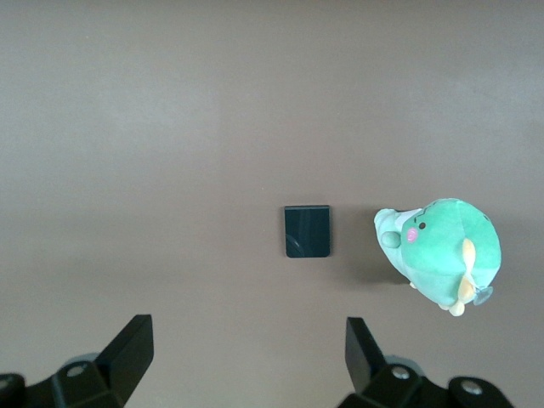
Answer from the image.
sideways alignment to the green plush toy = 7.7 in to the right
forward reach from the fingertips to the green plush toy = 7.4 in
